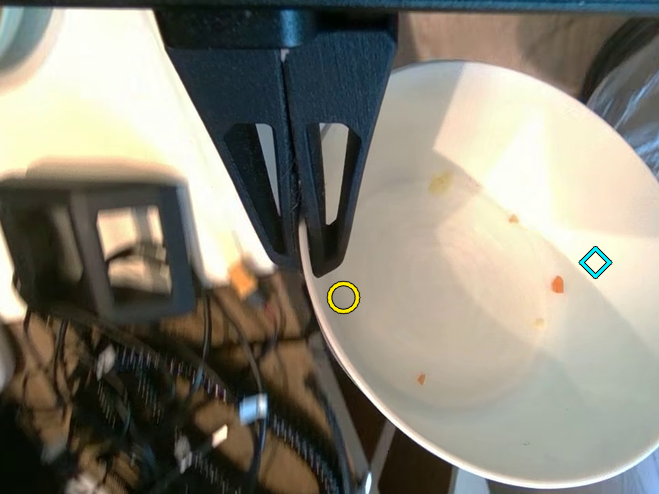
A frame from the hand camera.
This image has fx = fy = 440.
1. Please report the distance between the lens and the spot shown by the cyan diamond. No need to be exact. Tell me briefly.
Looks like 16 centimetres.
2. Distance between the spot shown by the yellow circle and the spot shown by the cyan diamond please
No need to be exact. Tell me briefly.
Somewhere around 9 centimetres.
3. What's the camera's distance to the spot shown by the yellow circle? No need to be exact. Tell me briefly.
Somewhere near 15 centimetres.
